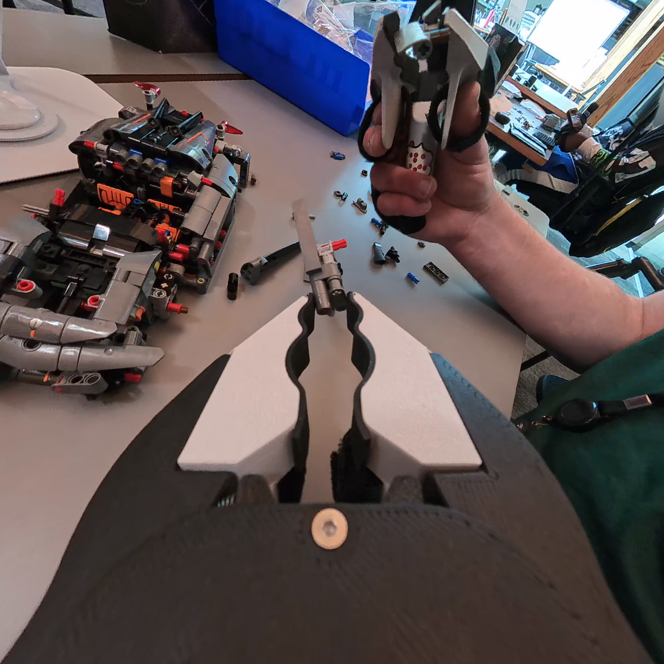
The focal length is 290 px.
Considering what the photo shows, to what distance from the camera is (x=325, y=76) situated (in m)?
0.439

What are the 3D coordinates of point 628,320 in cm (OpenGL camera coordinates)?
(33.0, 1.4, -32.5)

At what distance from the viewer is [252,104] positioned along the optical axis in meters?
0.445

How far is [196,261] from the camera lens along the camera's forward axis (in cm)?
22.0

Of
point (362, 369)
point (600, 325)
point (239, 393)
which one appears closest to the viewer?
point (239, 393)

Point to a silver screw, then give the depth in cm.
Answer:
(329, 528), 5.3 cm

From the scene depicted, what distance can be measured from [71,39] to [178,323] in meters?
0.465

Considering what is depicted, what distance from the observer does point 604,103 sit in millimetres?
2714

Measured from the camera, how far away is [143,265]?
0.561ft

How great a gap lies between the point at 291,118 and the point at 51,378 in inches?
19.28

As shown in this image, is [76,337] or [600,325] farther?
[600,325]

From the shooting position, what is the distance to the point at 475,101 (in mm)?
199

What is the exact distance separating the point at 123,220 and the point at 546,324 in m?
0.419

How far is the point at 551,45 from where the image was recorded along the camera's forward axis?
3.950m

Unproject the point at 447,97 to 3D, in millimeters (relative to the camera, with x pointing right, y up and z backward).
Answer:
(74, 153, -186)

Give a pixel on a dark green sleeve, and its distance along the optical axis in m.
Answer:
[619,449], 0.213 m

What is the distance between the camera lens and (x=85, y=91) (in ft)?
1.027

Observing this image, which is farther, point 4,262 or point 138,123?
point 138,123

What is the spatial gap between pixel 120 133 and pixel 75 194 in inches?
2.47
